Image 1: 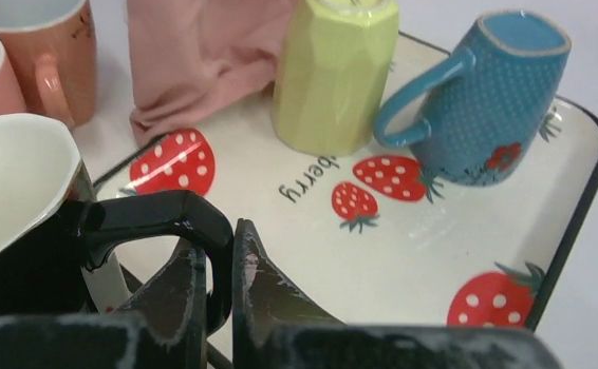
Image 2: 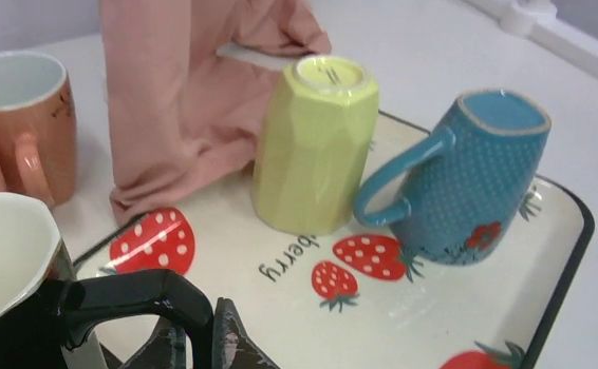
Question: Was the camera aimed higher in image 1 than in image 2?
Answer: no

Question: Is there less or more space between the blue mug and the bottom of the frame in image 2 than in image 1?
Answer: less

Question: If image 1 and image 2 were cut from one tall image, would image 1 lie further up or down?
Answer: down

